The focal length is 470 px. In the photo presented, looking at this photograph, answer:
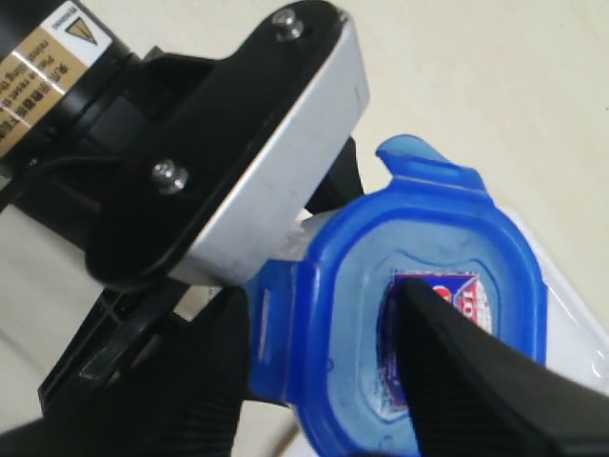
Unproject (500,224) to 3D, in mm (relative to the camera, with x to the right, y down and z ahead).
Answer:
(55, 4, 133)

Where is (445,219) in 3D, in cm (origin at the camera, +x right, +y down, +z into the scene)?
(3.8, 0.3, 12.5)

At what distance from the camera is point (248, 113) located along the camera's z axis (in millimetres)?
92

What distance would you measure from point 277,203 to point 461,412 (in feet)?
0.167

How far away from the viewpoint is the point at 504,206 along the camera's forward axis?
1.204 feet

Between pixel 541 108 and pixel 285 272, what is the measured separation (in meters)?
0.359

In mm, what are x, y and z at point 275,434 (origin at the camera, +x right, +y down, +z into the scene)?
(-17, 137, 287)

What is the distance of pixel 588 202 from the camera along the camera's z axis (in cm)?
40.4

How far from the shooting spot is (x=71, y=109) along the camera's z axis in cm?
12.3

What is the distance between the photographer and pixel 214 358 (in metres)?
0.081

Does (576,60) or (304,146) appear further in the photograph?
(576,60)

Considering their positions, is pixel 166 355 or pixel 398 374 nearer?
pixel 166 355

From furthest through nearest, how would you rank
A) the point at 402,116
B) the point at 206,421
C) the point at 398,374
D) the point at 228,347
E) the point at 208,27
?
the point at 402,116, the point at 208,27, the point at 398,374, the point at 228,347, the point at 206,421

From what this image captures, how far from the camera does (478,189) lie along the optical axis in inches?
5.22

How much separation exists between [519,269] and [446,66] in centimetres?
26.0

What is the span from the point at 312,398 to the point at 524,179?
332 millimetres

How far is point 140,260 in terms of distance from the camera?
8.5 cm

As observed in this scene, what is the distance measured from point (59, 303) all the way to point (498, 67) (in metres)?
0.351

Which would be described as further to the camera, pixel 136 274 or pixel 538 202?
pixel 538 202

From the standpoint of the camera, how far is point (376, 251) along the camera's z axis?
11.5 cm

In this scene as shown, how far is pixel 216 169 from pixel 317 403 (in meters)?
0.057

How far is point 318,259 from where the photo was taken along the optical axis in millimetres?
107

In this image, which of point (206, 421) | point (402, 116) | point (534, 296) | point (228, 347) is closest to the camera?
point (206, 421)
